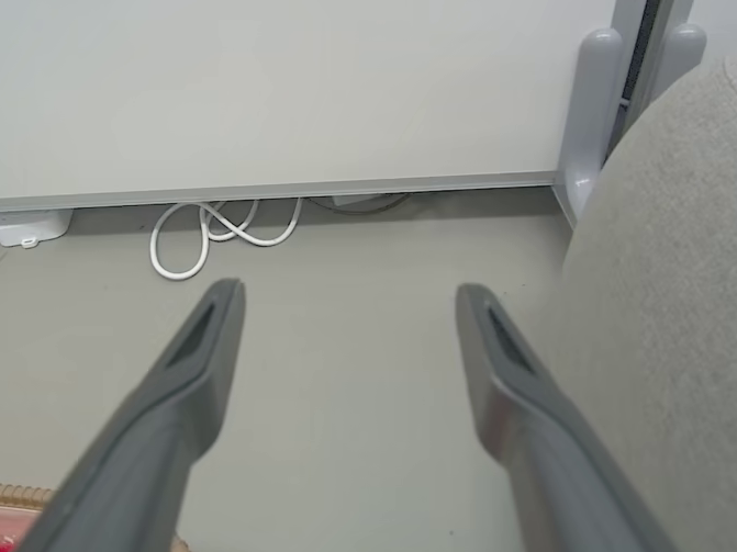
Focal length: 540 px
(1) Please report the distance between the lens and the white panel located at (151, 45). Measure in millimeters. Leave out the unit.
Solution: 533
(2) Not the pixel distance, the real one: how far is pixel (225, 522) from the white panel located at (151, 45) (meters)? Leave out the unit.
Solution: 0.460
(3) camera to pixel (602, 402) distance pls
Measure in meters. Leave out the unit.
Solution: 0.279
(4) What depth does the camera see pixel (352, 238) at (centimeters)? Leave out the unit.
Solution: 69.3
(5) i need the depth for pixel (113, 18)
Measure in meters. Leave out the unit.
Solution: 0.513
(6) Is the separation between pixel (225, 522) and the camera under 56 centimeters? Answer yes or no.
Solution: yes
